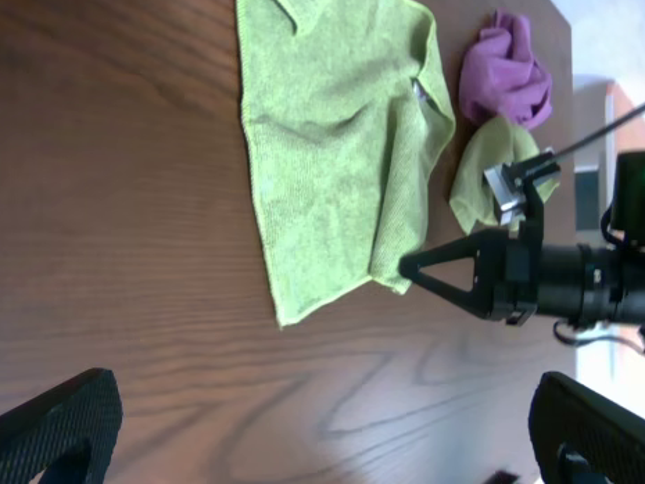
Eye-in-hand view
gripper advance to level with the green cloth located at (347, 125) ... 30.0 centimetres
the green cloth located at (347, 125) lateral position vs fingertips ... 2.2 centimetres right
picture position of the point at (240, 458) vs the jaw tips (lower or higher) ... lower
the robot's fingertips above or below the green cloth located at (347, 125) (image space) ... below
